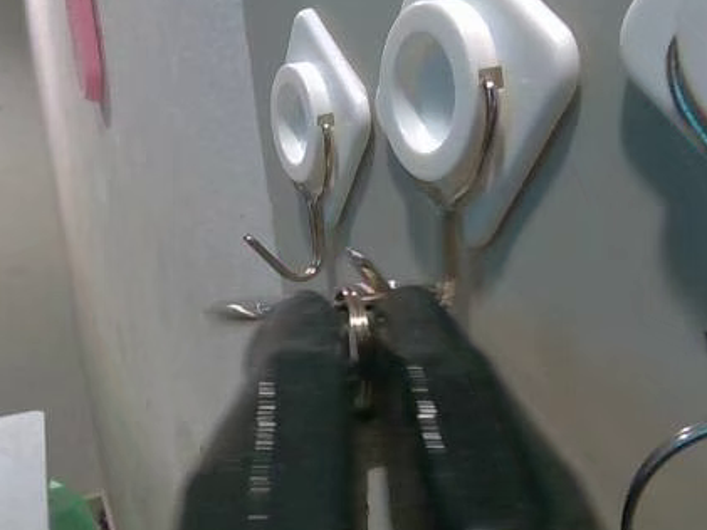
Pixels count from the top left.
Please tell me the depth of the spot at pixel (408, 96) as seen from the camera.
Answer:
Looking through the camera, the spot at pixel (408, 96) is about 12.3 cm away.
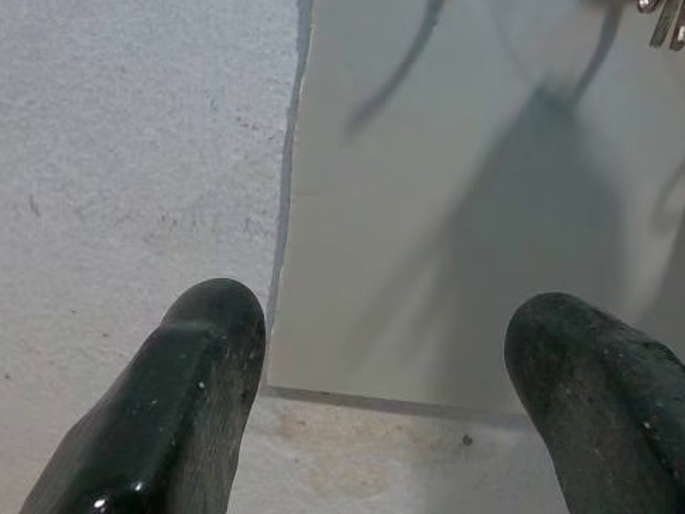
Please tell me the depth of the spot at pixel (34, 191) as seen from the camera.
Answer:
Looking through the camera, the spot at pixel (34, 191) is about 22.3 cm away.
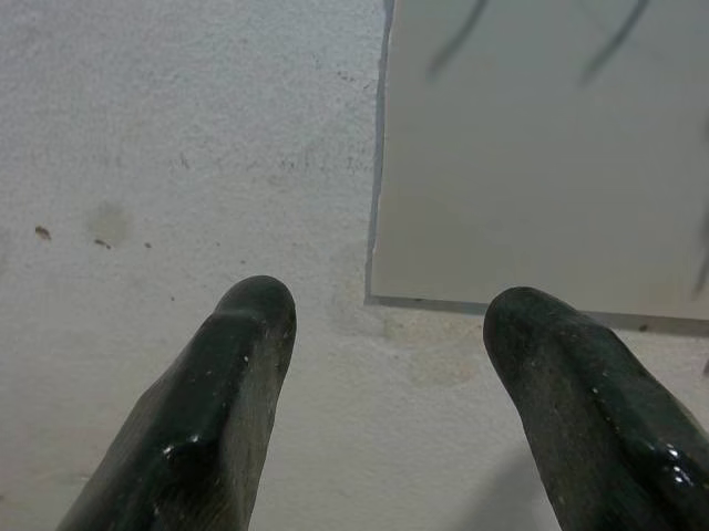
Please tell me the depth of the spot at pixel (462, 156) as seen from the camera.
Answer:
Looking through the camera, the spot at pixel (462, 156) is about 21.4 cm away.
